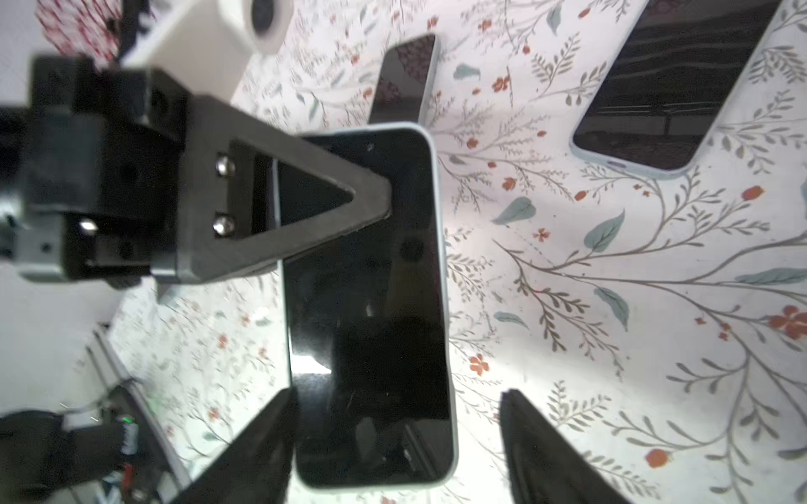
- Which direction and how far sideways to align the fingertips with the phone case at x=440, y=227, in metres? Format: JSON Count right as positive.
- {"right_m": 0.019}
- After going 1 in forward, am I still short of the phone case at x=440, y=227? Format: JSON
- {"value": true}
